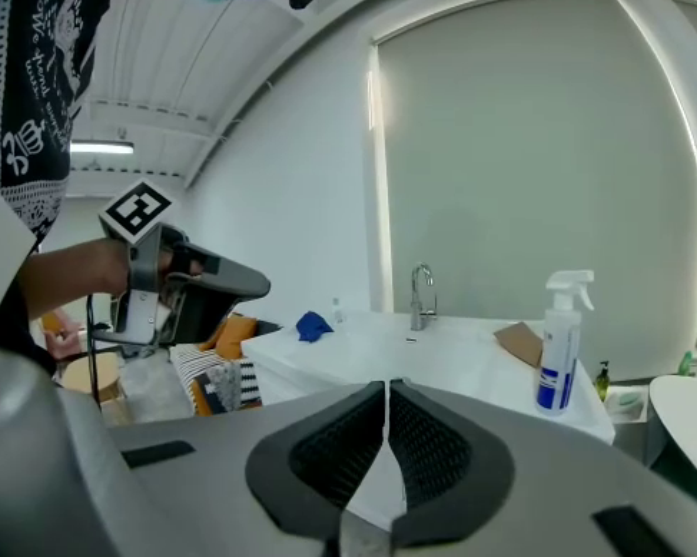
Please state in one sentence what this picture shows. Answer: The picture shows a wide-angle view from a gripper facing a white washbasin with a faucet, a spray bottle and cloths, while a person at the left holds another handheld device.
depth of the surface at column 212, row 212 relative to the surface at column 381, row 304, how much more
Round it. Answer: Around 1.48 m deeper.
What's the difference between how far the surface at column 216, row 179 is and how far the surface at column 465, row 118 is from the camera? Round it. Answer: Roughly 1.70 m farther from the camera.
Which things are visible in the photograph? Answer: A faucet, a white basin, a white spray bottle, a blue cloth, a brown cloth-like item, cushions, a window blind and a person's arm holding a device are visible.
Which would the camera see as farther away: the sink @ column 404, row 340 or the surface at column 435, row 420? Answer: It would be the sink @ column 404, row 340.
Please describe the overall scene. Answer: The scene is a bright indoor room with white walls and a large window covered by a pale blind. A white basin with a metal faucet stands before the window, holding a spray bottle, a crumpled blue item and a flat brown item. Dark gripper jaws occupy the foreground, and a person at the left holds a grey device bearing a black-and-white square marker.
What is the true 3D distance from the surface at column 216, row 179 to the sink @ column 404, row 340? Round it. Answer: I'd say 2.96 m.
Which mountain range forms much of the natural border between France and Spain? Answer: The Pyrenees form much of the border between France and Spain.
